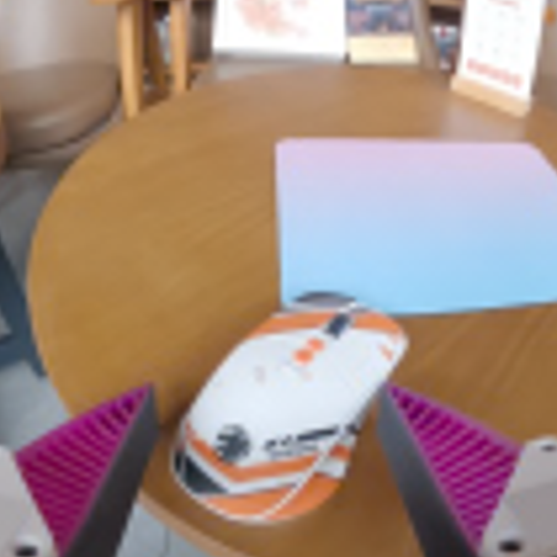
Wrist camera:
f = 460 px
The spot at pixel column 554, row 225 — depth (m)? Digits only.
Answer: 0.310
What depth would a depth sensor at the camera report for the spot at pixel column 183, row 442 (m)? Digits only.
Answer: 0.173
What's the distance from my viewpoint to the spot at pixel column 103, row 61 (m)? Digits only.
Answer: 0.966
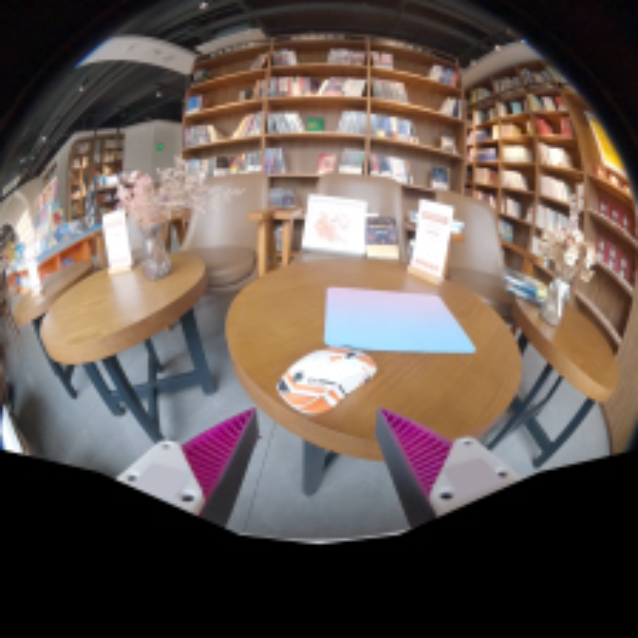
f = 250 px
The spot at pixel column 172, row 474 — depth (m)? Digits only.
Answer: 0.070
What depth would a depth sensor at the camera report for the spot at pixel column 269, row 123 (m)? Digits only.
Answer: 1.578
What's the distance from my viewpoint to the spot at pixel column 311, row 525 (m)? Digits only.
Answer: 0.505
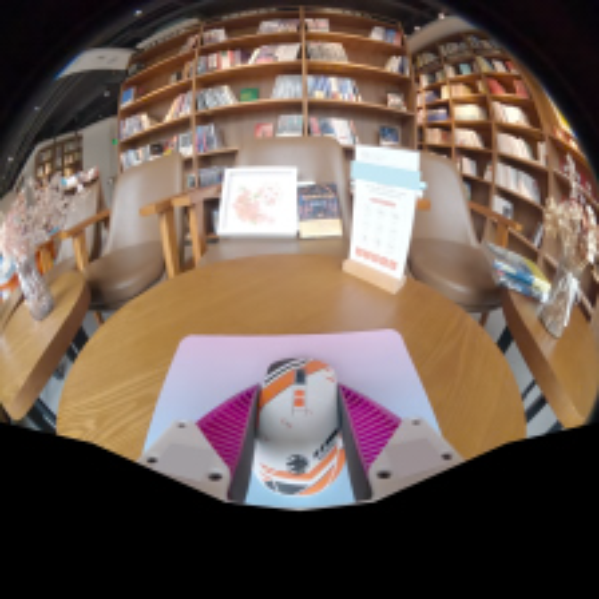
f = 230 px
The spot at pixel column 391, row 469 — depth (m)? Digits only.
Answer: 0.064
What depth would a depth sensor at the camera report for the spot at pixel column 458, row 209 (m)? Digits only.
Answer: 0.844
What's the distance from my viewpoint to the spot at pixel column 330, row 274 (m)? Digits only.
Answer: 0.381
